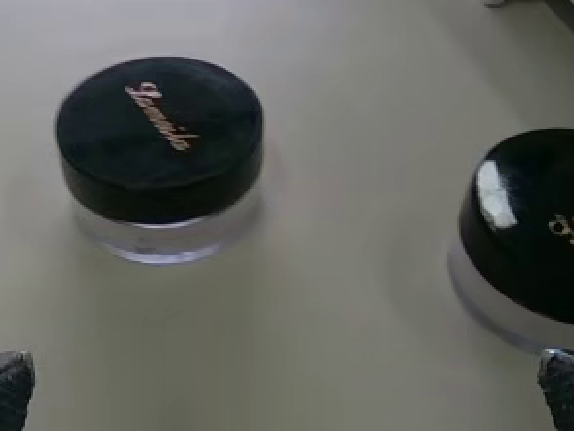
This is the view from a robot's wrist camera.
Q1. How far from the camera would you say the compacts near [163, 143] is?
A1. 190 millimetres.

Q2. Estimate the camera's range to the point at [535, 28].
A2. 270 millimetres.

Q3. Estimate the distance that separates the point at [535, 28] and the compacts near [163, 143].
A3. 145 millimetres.

Q4. Estimate depth: the point at [559, 391].
A4. 101 millimetres.

